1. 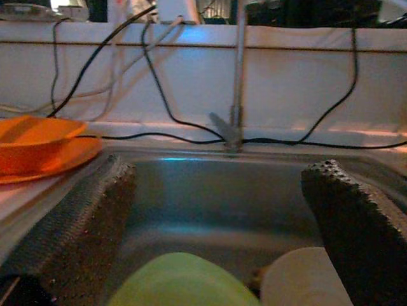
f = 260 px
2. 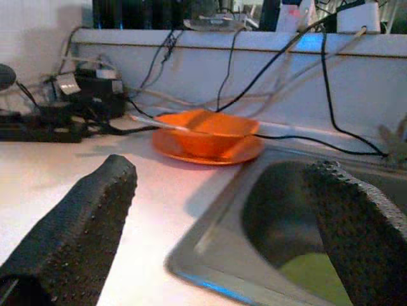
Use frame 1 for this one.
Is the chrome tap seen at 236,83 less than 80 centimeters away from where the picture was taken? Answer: yes
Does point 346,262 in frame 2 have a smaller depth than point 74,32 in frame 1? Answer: yes
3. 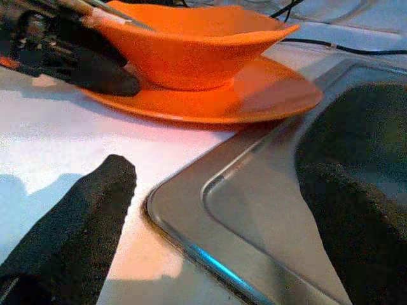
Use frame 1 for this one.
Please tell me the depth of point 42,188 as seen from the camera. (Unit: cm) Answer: approx. 34.5 centimeters
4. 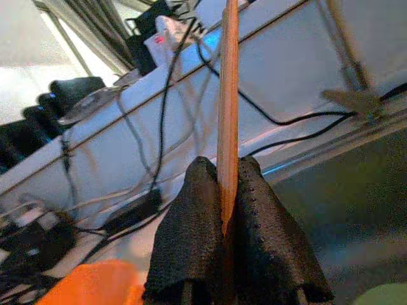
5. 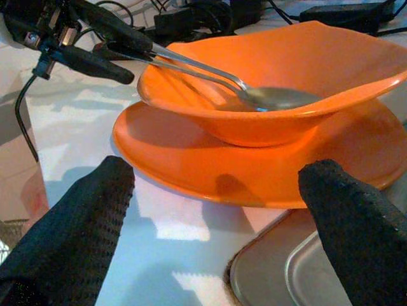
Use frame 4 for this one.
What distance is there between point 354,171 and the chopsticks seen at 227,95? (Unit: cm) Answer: approx. 33.2 centimeters
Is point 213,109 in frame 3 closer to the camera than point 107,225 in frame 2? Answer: no
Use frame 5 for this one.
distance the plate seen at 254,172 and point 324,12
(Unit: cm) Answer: approx. 40.0 centimeters
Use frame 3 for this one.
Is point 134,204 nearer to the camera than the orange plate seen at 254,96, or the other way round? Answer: point 134,204
